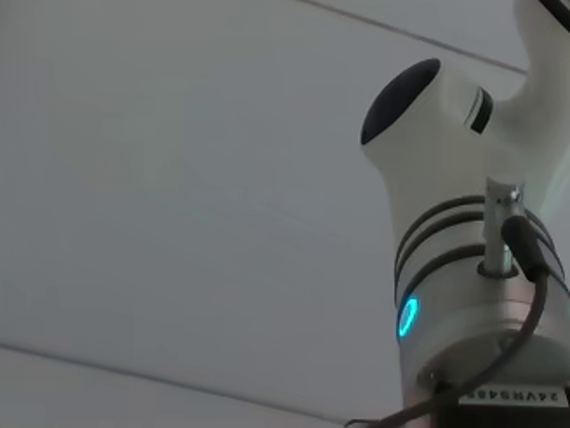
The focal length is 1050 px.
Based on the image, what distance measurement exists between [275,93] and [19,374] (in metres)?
0.310

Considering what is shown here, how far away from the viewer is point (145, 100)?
80.0 centimetres

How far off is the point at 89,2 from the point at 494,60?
30.3 centimetres

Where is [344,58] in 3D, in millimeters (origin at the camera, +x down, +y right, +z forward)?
(-118, 45, 788)

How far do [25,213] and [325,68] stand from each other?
10.38 inches

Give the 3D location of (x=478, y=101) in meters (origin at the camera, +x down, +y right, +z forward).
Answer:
(-0.052, 0.090, 0.484)

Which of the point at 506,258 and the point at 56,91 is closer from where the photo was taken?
the point at 506,258

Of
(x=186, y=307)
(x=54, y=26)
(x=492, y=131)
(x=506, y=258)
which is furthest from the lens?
(x=186, y=307)

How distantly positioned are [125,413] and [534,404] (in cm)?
57.3

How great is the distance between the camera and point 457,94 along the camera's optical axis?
485mm

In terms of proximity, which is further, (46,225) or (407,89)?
(46,225)

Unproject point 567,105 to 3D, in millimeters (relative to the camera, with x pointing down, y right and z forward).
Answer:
(-48, 124, 457)

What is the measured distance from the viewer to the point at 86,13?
76.7 cm

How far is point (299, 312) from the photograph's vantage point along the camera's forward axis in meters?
0.897

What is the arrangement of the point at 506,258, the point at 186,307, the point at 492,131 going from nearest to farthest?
the point at 506,258 < the point at 492,131 < the point at 186,307

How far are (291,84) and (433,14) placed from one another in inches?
4.69

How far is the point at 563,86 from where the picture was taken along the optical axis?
45.5cm

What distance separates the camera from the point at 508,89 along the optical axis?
0.804 m

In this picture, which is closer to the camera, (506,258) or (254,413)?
(506,258)

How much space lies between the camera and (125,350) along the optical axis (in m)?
0.908

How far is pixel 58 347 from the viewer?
2.963 feet

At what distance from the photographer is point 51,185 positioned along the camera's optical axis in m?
0.832

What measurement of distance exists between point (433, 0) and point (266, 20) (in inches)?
4.89
